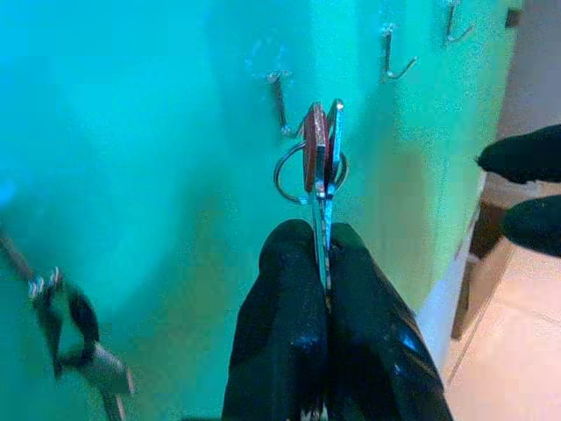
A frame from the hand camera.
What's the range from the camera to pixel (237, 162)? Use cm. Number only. 12.4
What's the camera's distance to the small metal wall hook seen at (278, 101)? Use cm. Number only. 13.2
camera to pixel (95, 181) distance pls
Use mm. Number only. 88
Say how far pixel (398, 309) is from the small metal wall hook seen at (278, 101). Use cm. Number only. 9.2
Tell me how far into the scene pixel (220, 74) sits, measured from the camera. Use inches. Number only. 4.3
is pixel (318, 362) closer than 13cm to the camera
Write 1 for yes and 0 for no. 1
